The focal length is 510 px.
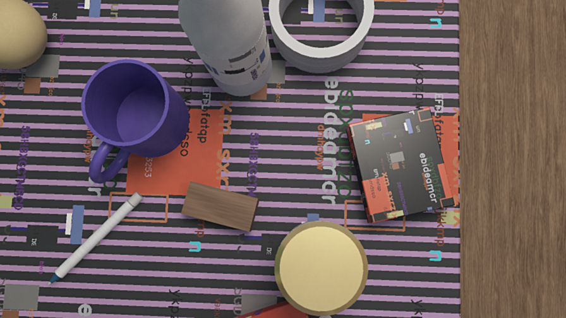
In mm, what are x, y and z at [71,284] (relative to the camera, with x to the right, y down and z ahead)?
(-199, 118, 482)

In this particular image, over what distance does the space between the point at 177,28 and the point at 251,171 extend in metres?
0.161

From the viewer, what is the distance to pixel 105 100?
0.462 meters

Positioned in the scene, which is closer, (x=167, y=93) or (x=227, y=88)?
(x=167, y=93)

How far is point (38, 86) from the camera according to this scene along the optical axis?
50.6 centimetres

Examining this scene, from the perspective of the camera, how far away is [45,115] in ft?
1.646

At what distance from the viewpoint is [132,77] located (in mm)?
466

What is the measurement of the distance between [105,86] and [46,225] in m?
0.151

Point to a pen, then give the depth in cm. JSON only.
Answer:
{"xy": [96, 237], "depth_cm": 47.7}

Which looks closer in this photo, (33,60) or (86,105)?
(86,105)

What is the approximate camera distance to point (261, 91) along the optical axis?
49.8cm

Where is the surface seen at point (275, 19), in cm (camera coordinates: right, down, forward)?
(-0.7, -12.5, 45.6)

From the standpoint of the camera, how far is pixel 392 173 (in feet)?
1.493

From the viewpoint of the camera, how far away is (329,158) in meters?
0.488

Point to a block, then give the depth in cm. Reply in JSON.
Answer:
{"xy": [220, 206], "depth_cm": 46.5}

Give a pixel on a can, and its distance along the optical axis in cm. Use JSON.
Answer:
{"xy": [321, 268], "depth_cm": 35.6}

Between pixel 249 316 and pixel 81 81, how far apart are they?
27.9 cm

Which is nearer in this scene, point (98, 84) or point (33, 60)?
point (98, 84)

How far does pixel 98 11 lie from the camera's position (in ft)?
1.683

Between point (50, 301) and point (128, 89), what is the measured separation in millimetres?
212

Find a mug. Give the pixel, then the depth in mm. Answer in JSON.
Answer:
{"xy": [131, 115], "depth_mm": 495}
